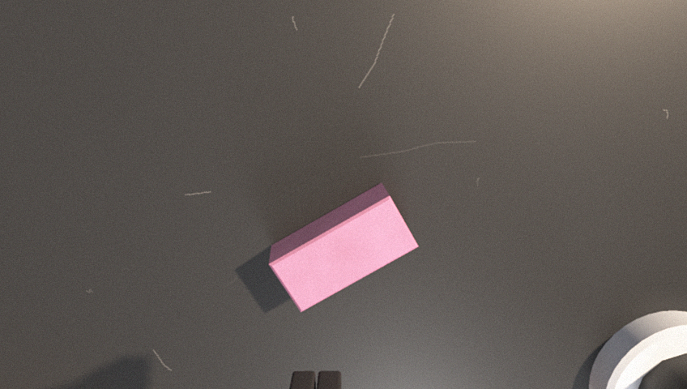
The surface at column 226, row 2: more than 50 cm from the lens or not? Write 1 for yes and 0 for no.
0
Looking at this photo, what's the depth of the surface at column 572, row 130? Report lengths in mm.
About 286 mm
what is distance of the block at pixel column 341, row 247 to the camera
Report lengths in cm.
About 26.3 cm
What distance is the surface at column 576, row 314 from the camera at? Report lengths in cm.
About 31.6 cm
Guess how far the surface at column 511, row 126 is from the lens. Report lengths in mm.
About 283 mm
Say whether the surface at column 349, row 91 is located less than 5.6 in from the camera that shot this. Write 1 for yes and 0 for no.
0
